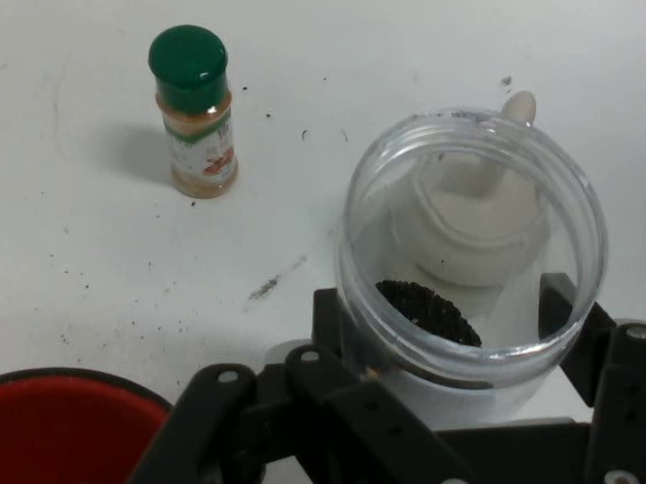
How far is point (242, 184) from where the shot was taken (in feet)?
1.346

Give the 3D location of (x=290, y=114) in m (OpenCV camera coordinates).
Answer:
(-0.020, -0.081, 0.438)

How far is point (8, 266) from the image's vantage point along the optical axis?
37.5cm

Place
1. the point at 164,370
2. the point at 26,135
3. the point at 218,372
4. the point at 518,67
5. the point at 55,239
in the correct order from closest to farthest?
the point at 218,372
the point at 164,370
the point at 55,239
the point at 26,135
the point at 518,67

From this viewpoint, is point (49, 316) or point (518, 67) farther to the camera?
point (518, 67)

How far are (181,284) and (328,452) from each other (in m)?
0.266

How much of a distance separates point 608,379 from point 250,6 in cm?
41.4

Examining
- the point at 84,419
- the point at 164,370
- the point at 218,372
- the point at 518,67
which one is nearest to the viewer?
the point at 218,372

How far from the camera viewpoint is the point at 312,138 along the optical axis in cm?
43.0

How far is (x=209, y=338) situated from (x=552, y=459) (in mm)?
272

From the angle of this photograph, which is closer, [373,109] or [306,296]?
[306,296]

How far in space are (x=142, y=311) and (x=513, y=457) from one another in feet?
0.940

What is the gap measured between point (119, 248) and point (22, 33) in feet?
0.570

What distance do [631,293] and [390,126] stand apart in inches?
6.84

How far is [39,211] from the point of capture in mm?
392

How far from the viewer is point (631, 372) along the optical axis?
4.94 inches

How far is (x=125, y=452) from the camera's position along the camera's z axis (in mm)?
303

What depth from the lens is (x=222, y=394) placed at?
130mm

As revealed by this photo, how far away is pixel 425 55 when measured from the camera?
47.0cm

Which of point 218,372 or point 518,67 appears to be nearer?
point 218,372

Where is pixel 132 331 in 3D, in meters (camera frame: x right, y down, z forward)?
(-0.099, 0.047, 0.363)

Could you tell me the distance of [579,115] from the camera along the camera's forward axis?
0.454 m

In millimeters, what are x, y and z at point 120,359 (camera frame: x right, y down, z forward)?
(-103, 60, 356)
